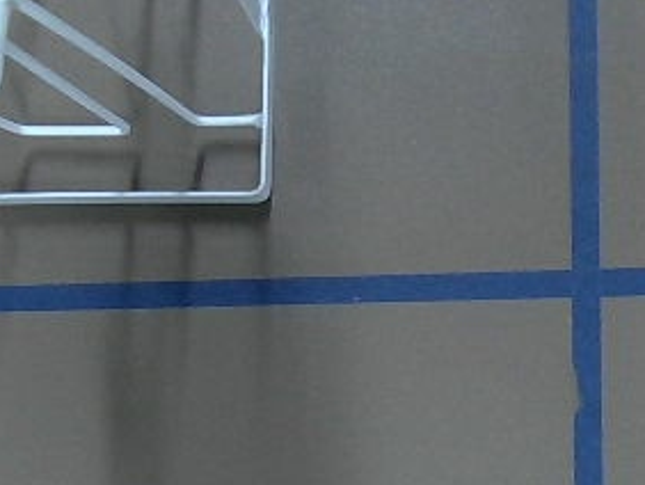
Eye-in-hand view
I want to know how far the spot at 177,62 is from the camera. Tell me briefly. 39.9 cm, roughly.
In three-dimensional space, how far apart are the spot at 243,394 and the spot at 319,90? Tell me briefly. Looks like 11.4 cm.
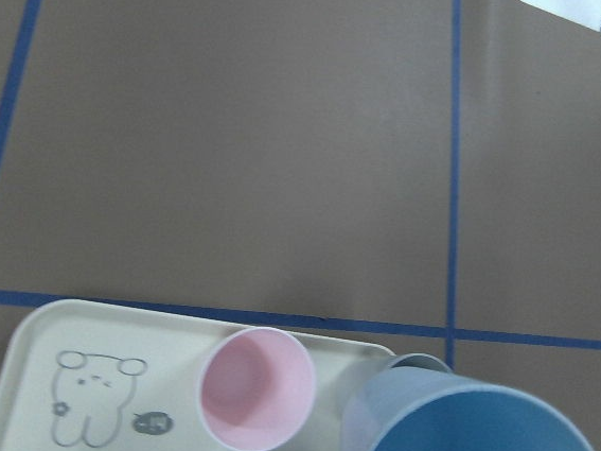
I want to know how far the spot at 460,274 is from the camera. Tell me briefly. 52.2 cm, roughly.
In three-dimensional space, how far apart are the spot at 149,266 and the spot at 460,274? Tell me briefly. Looks like 31.9 cm.
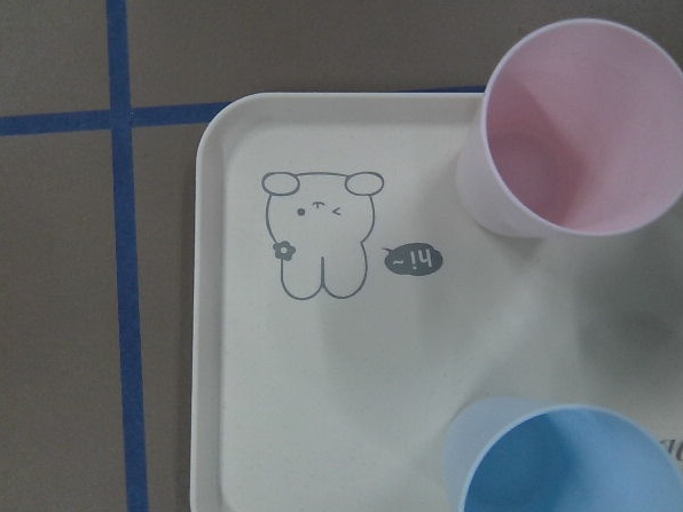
I want to know how far the spot at 384,115 is from the camera. Tell me briefly. 26.2 cm, roughly.
In three-dimensional space, how far apart are the spot at 384,115 and the spot at 112,148? Tell me briefly. Looks like 13.4 cm.
